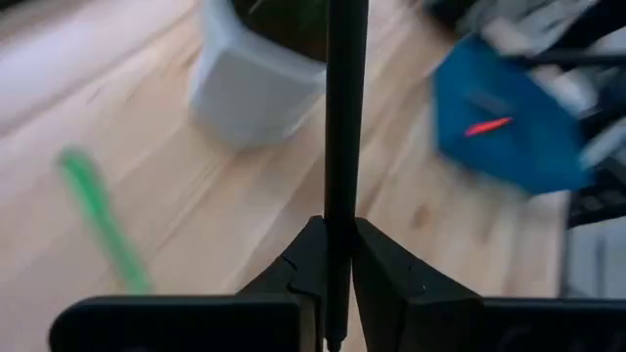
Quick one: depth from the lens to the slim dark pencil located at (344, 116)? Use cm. Maybe 8.7 cm.
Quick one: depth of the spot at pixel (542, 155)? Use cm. Maybe 56.2 cm.
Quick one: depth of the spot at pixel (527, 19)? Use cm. Maybe 53.5 cm.
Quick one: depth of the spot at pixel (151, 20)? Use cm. Maybe 35.7 cm.
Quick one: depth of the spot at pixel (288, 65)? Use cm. Maybe 23.0 cm.
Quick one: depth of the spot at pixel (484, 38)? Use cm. Maybe 58.1 cm.
